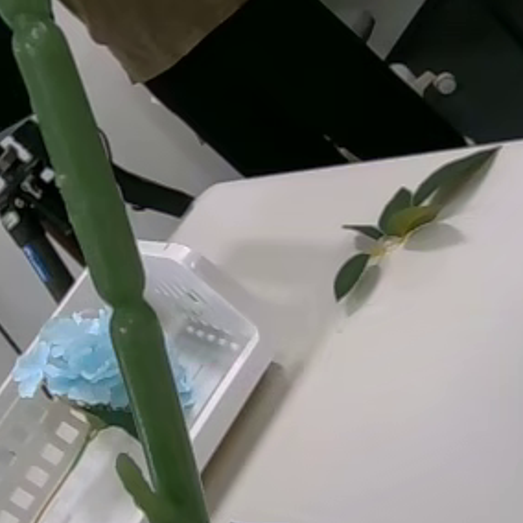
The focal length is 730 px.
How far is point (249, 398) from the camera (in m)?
0.578
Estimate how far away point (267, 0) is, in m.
1.359
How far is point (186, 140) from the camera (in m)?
2.509
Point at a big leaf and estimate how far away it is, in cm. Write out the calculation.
Position in the image: (444, 183)
Opposite edges: (422, 203), (479, 151)
Span in pixels = √((479 - 422)² + (203 - 151)²) = 77 px
True span ≈ 5.8 cm
Distance = focal length · true span / span in pixels = 730 · 5.8 / 77 = 55.0 cm
